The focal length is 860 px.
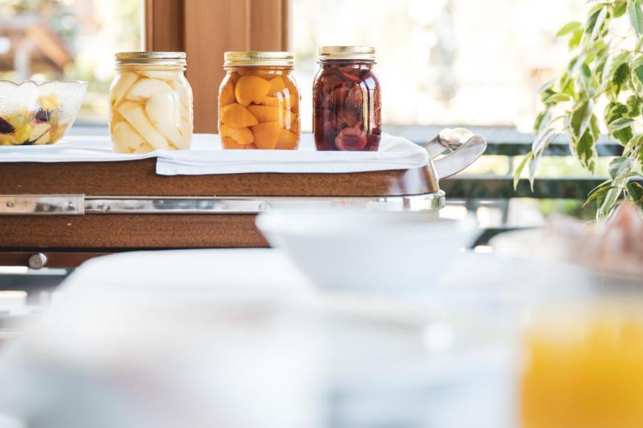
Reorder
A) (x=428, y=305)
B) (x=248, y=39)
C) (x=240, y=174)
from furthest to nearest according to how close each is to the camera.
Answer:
1. (x=248, y=39)
2. (x=240, y=174)
3. (x=428, y=305)

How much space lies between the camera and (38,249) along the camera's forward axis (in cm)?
111

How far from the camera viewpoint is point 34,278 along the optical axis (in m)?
1.13

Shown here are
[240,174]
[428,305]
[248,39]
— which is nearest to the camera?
[428,305]

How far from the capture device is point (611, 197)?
137 cm

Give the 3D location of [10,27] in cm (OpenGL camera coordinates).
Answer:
(-65, 39, -179)

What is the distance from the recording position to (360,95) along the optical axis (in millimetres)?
1170

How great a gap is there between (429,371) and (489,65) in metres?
1.51

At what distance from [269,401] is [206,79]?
4.47ft

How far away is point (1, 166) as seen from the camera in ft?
3.55

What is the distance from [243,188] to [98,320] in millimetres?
639

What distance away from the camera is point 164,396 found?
368 mm

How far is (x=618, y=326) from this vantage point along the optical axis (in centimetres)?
32

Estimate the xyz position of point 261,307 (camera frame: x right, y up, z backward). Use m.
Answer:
(-0.03, -0.05, -0.50)

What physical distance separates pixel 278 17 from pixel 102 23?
372mm

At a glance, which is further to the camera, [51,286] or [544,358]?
[51,286]

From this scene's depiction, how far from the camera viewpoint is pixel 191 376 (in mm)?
385

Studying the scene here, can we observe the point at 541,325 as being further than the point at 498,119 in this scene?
No

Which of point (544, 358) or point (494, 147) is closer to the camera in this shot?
point (544, 358)

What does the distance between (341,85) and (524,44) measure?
2.55 feet

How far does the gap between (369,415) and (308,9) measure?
1.49m

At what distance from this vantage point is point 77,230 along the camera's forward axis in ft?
3.60

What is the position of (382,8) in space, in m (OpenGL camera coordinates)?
(0.13, 0.43, -1.78)
